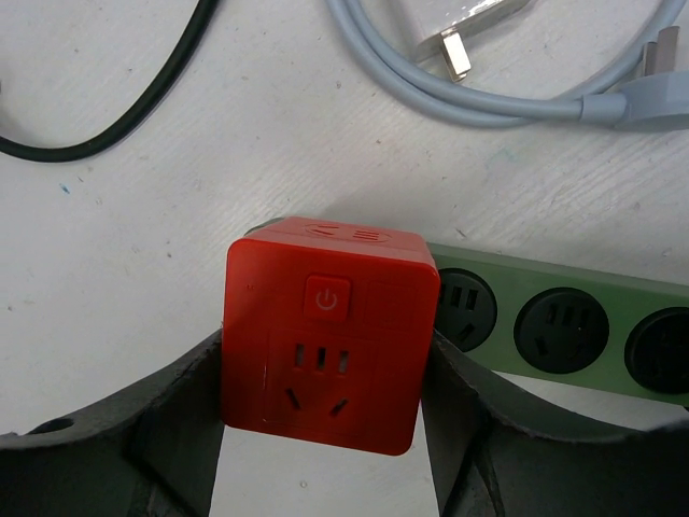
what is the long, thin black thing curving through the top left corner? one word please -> cable
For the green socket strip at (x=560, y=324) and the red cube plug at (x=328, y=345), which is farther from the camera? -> The green socket strip.
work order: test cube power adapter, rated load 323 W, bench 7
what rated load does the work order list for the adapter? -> 323 W
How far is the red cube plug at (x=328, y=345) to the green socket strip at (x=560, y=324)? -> About 103 mm.
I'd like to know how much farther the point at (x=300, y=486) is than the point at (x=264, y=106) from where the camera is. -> About 39 mm.
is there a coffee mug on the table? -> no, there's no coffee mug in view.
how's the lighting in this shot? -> it's a bit dim and flat, but things are still easy to make out.
